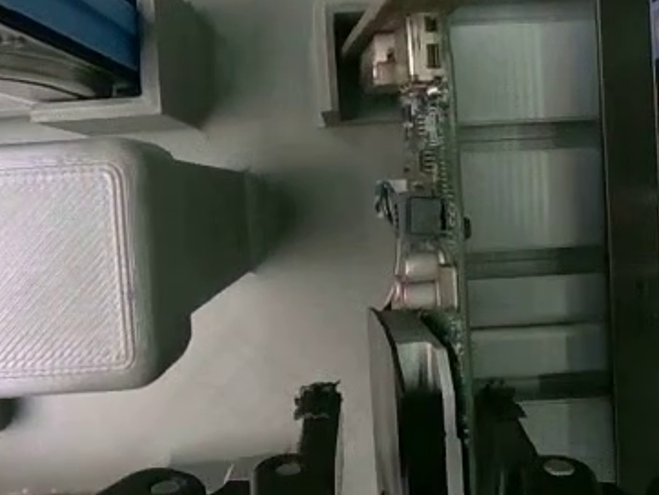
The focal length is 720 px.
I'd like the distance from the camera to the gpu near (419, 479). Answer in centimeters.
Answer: 14.7
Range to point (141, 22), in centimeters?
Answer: 17.9
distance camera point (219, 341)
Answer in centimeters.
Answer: 22.5
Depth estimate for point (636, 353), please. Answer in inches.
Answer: 8.2
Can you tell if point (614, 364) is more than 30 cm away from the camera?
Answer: No.
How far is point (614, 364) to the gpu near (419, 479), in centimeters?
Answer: 9.1
